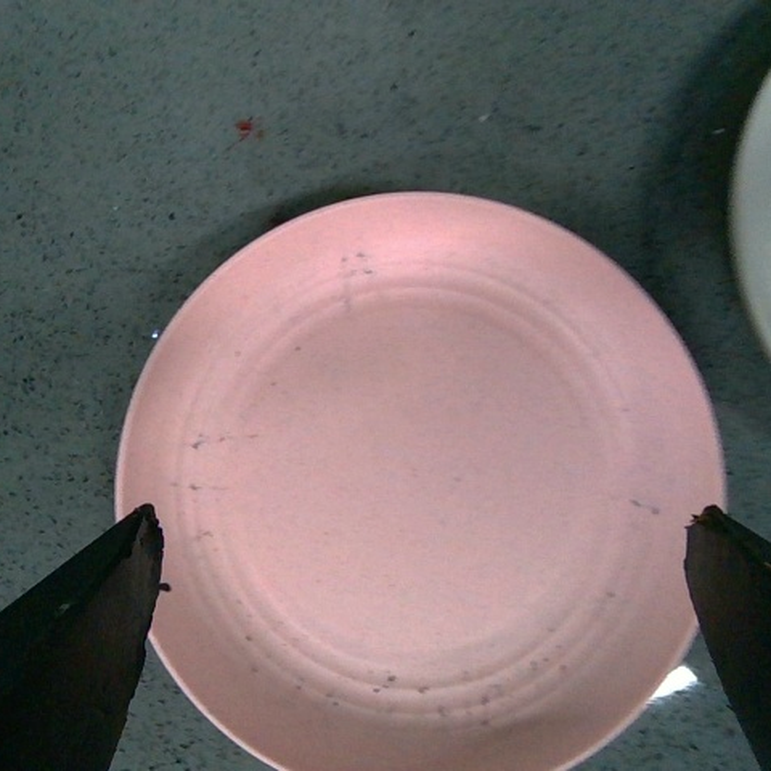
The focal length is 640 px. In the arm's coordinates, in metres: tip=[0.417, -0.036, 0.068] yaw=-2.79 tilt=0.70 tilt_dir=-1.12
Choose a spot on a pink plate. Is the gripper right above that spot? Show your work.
Pink plate: pixel (421, 445)
Where the gripper would land: (408, 517)
Gap right in the picture: about 0.004 m
Gap up in the picture: about 0.028 m
Picture right, in the arm's axes = (cos(yaw), sin(yaw)) = (cos(-2.79), sin(-2.79)) = (-0.939, -0.344)
Picture up, in the arm's axes = (-sin(yaw), cos(yaw)) = (0.344, -0.939)
Move = gap right * picture right + gap up * picture up = 0.004 * (-0.939, -0.344) + 0.028 * (0.344, -0.939) = (0.006, -0.028) m
New position = tip + move = (0.417, -0.036) + (0.006, -0.028) = (0.423, -0.064) m
Length of the move = sqrt(0.006^2 + (-0.028)^2) = 0.029 m
Lined up (within 0.02 m)? 0.029 >= 0.02, so no
